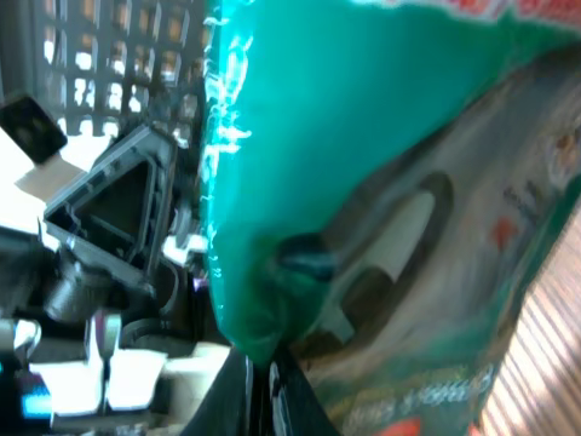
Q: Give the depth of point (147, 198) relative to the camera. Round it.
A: Approximately 20 cm
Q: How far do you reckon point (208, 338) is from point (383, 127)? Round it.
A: Approximately 34 cm
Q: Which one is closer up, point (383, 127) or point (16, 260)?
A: Point (383, 127)
